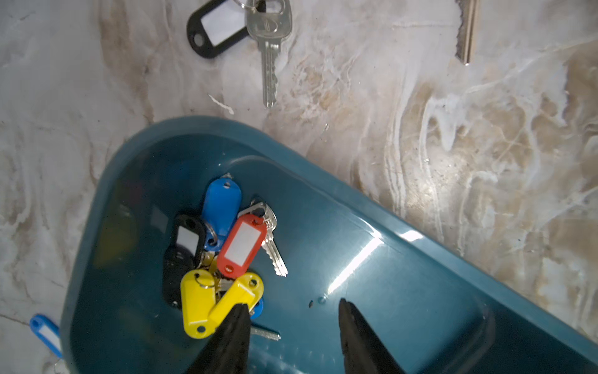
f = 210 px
Relative to the jaws and in their own frame, the black tag @ (215,29) is 46 millimeters left, 112 millimeters up and 83 millimeters forward.
The fingertips would draw level with the box @ (405,275) after a forward move of 41 millimeters.
Looking down the gripper's axis, the fingertips are behind the yellow tag @ (239,291) by 41 millimeters.
